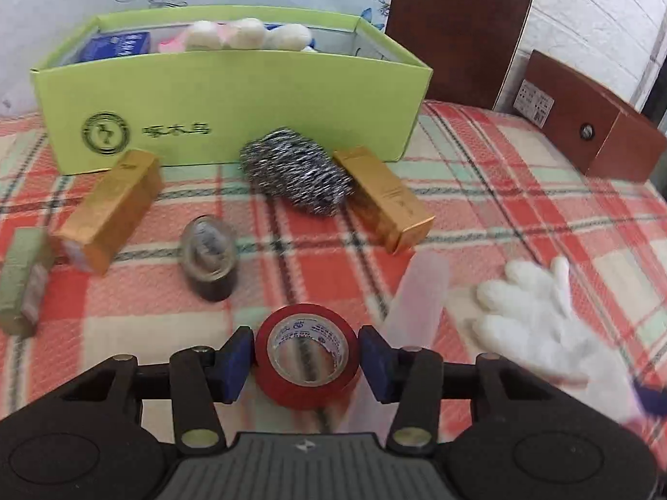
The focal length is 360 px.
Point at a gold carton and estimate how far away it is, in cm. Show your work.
Position in the image: (388, 209)
Opposite edges: (357, 214), (398, 178)
Size in pixels = √((398 - 357)² + (214 - 178)²) = 55 px
Real size ≈ 3.7 cm
Depth = focal length × real size / size in pixels = 360 × 3.7 / 55 = 24.2 cm
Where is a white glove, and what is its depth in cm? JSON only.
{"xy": [531, 326], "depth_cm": 20.1}
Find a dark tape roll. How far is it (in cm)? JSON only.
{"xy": [206, 252], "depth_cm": 18.1}
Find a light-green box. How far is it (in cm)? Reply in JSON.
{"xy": [190, 106], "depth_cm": 21.3}
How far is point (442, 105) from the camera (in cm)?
40.0
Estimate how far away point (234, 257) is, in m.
0.180
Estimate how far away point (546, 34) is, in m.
0.391
